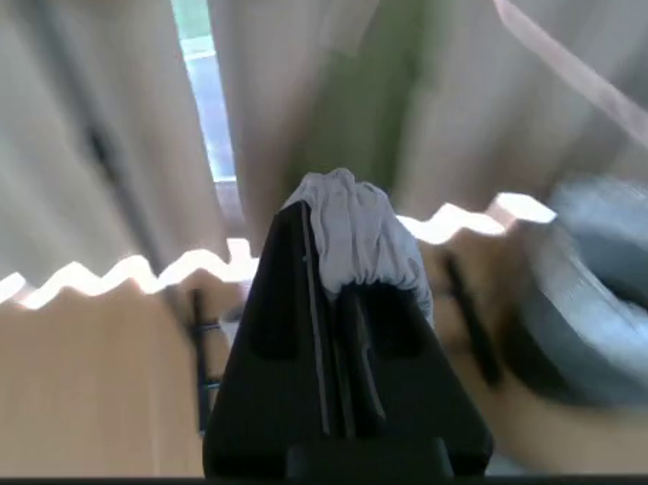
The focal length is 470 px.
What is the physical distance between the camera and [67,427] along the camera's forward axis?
42.59 inches

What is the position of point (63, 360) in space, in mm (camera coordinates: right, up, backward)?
(-685, -310, -1155)

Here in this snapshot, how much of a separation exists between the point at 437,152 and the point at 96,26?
704mm

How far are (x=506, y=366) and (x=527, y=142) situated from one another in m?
0.568

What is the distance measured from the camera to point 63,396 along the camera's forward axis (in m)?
1.115

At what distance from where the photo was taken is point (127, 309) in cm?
123.7

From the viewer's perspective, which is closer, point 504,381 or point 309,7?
point 309,7

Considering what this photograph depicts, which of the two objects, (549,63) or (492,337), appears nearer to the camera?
(549,63)

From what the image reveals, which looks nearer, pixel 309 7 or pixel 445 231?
pixel 309 7

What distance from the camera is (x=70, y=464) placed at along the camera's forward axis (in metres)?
1.047

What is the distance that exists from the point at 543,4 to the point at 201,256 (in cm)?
89.8

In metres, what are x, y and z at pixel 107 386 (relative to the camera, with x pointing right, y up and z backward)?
(-0.556, -0.369, -1.140)

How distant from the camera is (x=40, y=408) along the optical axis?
3.589 ft

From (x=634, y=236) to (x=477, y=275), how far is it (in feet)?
1.418

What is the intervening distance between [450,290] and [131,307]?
2.923 ft

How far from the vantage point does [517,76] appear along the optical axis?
2.912 feet

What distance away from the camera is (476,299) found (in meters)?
1.329

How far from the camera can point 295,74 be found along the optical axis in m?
0.790

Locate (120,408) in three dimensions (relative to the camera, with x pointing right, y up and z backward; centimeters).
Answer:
(-51.3, -41.8, -112.0)

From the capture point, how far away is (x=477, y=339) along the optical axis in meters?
1.271

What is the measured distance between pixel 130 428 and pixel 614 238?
118.4cm
